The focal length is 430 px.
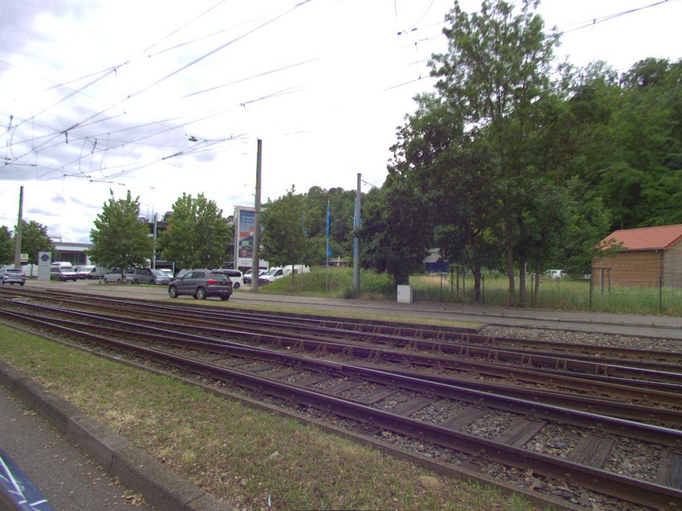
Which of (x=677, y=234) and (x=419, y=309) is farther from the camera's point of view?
(x=677, y=234)

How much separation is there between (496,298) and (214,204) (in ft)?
87.9

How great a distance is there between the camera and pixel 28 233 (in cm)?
5826

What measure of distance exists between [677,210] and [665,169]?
7.32 meters

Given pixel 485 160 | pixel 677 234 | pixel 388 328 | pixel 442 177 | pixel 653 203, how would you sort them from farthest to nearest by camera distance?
pixel 653 203
pixel 677 234
pixel 485 160
pixel 442 177
pixel 388 328

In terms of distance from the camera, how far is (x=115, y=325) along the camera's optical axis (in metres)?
11.9

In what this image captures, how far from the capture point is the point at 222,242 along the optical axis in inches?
1507

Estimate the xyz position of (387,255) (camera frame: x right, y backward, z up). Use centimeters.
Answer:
(268, -2455, 2)

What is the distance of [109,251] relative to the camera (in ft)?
146

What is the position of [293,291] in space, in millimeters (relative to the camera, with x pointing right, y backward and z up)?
(-3465, -31181, -2527)

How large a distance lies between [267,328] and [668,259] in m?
29.5

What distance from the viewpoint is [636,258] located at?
3073 centimetres

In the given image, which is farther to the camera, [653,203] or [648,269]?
[653,203]

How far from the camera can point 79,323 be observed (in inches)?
500

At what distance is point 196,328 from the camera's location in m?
10.8

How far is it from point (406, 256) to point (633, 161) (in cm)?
3926

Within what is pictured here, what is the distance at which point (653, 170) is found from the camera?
164 feet

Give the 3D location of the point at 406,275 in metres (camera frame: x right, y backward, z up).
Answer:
(4.11, -26.58, -1.22)

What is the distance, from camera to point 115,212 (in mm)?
44337

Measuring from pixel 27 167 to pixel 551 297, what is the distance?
24.2m

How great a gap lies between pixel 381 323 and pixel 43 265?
191 feet

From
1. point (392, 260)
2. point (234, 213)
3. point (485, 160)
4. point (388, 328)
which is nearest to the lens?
point (388, 328)

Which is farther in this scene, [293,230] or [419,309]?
[293,230]
